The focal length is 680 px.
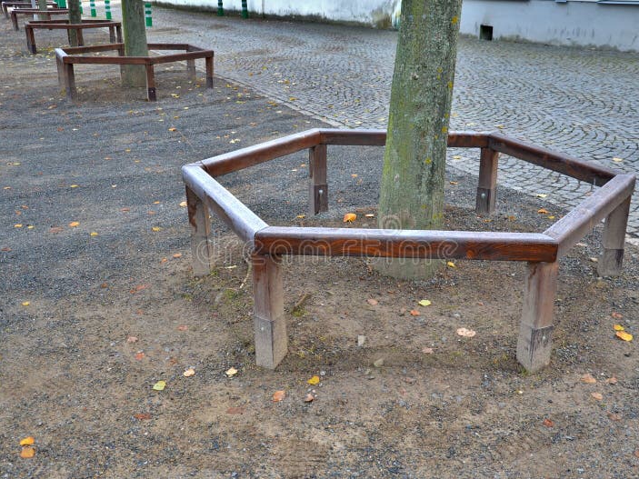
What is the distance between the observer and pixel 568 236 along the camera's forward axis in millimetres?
3083

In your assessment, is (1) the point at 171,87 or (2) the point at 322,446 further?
(1) the point at 171,87

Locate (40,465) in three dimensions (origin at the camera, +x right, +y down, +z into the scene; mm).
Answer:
(-1119, 908, 2760)

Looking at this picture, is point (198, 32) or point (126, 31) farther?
point (198, 32)

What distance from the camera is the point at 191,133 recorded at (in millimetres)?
8394

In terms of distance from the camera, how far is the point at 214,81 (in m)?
11.9

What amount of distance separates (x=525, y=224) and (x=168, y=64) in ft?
35.6

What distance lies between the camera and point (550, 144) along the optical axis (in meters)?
7.30

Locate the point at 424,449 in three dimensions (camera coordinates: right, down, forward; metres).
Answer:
(0.43, 0.86, 2.80)

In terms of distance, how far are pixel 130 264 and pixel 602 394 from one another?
3.05 meters

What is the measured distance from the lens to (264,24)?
70.5 feet

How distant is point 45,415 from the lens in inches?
121

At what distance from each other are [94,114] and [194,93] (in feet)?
6.35

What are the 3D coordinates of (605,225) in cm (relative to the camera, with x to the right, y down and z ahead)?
(175, -8, 414)

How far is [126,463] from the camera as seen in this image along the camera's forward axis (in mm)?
2769

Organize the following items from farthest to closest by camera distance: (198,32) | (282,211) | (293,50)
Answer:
(198,32)
(293,50)
(282,211)

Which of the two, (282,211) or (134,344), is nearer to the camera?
(134,344)

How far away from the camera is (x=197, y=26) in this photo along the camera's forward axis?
21.5 meters

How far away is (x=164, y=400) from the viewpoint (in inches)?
125

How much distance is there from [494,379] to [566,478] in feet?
2.27

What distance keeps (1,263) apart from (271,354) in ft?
7.99

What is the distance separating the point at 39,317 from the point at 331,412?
6.32ft

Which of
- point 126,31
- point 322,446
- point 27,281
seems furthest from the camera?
point 126,31
